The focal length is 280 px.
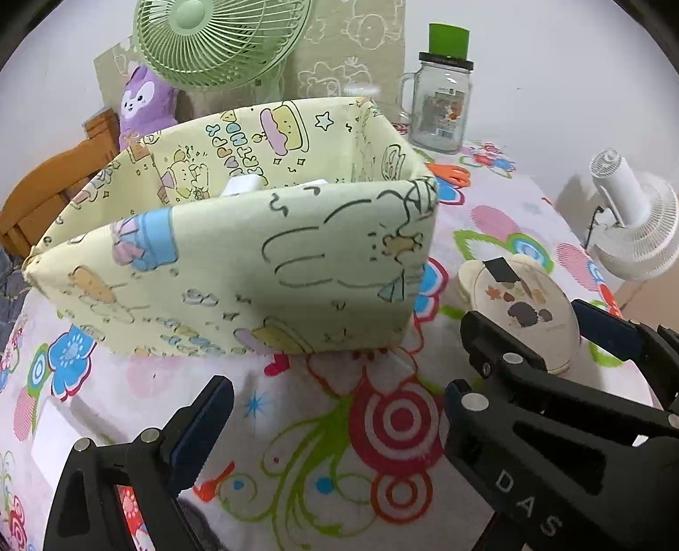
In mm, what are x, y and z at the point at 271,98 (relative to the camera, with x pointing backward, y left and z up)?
(-311, 91, 246)

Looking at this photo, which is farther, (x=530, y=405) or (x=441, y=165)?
(x=441, y=165)

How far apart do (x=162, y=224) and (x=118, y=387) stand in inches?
5.56

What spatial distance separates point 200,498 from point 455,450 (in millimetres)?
124

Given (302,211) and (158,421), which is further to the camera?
(158,421)

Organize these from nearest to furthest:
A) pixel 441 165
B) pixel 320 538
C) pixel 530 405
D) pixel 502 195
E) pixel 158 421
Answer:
1. pixel 530 405
2. pixel 320 538
3. pixel 158 421
4. pixel 502 195
5. pixel 441 165

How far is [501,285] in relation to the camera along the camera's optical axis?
12.9cm

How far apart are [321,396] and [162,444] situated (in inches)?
3.41

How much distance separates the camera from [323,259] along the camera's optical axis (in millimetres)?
88

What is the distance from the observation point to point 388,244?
0.284 ft

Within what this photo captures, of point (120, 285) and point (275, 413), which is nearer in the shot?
point (120, 285)

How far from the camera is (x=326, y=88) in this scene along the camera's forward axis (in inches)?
15.65

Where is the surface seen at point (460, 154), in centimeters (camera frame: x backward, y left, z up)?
(-33.7, -16.9, 17.5)

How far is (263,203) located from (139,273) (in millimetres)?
54

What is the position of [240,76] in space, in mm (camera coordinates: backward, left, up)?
(-227, 105, 221)

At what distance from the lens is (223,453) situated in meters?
0.11

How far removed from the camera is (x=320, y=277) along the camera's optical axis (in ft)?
0.31

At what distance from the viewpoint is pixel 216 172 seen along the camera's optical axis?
0.664 ft

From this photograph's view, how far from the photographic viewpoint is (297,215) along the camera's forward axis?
0.245 ft

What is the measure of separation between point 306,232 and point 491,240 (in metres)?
0.19

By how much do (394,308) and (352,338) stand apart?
28 millimetres

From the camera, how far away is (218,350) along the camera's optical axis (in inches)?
5.17

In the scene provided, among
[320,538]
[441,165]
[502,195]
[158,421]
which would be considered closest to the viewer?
[320,538]
